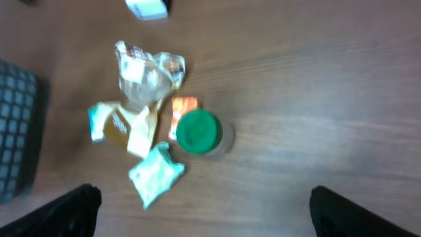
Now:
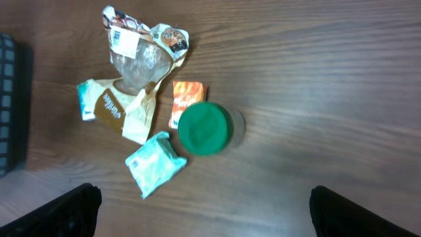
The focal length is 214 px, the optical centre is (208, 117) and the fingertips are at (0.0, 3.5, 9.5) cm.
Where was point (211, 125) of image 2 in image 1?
[204, 125]
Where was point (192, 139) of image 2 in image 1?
[187, 139]
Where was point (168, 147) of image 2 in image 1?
[168, 156]
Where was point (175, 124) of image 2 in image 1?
[174, 134]
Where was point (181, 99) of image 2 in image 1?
[178, 112]
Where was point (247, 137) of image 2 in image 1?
[237, 144]
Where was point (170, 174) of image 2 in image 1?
[169, 181]
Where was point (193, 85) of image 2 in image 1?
[189, 100]
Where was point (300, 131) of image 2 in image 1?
[285, 133]
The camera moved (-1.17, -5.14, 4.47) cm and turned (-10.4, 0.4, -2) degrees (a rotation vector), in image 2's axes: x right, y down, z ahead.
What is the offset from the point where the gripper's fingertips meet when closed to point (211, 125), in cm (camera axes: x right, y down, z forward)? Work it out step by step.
Match in image 1: (204, 125)
Lens distortion: small
Corrected for the turn = (204, 125) rotated by (10.4, -0.4, 2) degrees = (203, 86)
Shift in y = 86 − 125 = -39 px
Pixels from centre = 86 − 117 = -31 px
Depth = (focal length × move down − pixels from centre × move ahead) ÷ shift = (214 × (-5.14) − (-31) × 4.47) ÷ (-39) = (-1099.96 − (-138.57)) ÷ (-39) = -961.39 ÷ (-39) = 24.7 cm
Right of the camera = (x − centre x) × depth ÷ focal length = (211 − 208) × 24.7 ÷ 214 = 0.3 cm
Down from the camera = (y − centre y) × depth ÷ focal length = (125 − 117) × 24.7 ÷ 214 = 0.9 cm
From the fingertips = (right, down, depth) − fingertips = (0.3, 0.9, 24.7) − (0.0, 3.5, 9.5) = (0.3, -2.6, 15.2) cm
If I closed now, would that point be between the fingertips? no
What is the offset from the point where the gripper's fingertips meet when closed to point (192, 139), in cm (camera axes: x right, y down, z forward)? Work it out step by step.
Match in image 1: (187, 139)
Lens distortion: small
Corrected for the turn = (187, 139) rotated by (10.4, -0.4, 2) degrees = (185, 99)
Shift in y = 99 − 139 = -40 px
Pixels from centre = 99 − 117 = -18 px
Depth = (focal length × move down − pixels from centre × move ahead) ÷ shift = (214 × (-5.14) − (-18) × 4.47) ÷ (-40) = (-1099.96 − (-80.46)) ÷ (-40) = -1019.5 ÷ (-40) = 25.5 cm
Right of the camera = (x − centre x) × depth ÷ focal length = (192 − 208) × 25.5 ÷ 214 = -1.9 cm
Down from the camera = (y − centre y) × depth ÷ focal length = (139 − 117) × 25.5 ÷ 214 = 2.6 cm
From the fingertips = (right, down, depth) − fingertips = (-1.9, 2.6, 25.5) − (0.0, 3.5, 9.5) = (-1.9, -0.9, 16.0) cm
If I closed now, would that point be between the fingertips? no
